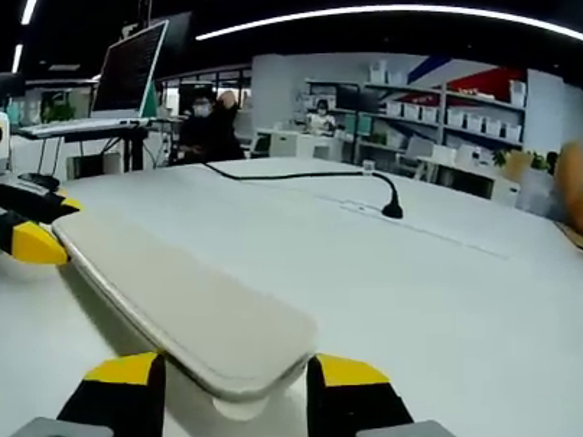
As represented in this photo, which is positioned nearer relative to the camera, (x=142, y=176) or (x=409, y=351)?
(x=409, y=351)

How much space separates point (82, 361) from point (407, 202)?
621 mm

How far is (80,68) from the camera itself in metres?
4.327

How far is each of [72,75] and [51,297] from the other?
21.298ft

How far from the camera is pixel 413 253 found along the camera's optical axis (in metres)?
0.347

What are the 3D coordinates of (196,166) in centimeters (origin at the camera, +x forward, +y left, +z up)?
(75.5, 24.3, 13.6)

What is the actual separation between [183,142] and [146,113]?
2.838 feet

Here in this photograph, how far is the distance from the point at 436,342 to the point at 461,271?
151mm

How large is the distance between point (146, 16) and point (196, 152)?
1702 mm

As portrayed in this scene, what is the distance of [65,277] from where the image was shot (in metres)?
0.193

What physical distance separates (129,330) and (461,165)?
297.1 centimetres

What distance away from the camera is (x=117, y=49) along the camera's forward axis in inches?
26.51

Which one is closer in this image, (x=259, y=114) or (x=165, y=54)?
(x=165, y=54)

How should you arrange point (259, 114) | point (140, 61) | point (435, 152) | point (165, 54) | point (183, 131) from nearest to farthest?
1. point (140, 61)
2. point (165, 54)
3. point (183, 131)
4. point (435, 152)
5. point (259, 114)

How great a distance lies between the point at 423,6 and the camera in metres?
2.657

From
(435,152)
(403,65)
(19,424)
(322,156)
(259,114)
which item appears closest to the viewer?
(19,424)

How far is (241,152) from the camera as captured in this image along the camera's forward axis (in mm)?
2441

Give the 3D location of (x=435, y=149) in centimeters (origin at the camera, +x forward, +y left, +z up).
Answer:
(284.8, -150.7, 69.7)

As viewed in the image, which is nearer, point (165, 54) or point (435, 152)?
point (165, 54)

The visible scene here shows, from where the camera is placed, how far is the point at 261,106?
5735 millimetres

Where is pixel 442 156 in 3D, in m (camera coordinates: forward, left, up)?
(2.789, -1.556, 0.614)

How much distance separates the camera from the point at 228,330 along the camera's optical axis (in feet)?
0.372

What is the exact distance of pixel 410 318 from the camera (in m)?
0.215
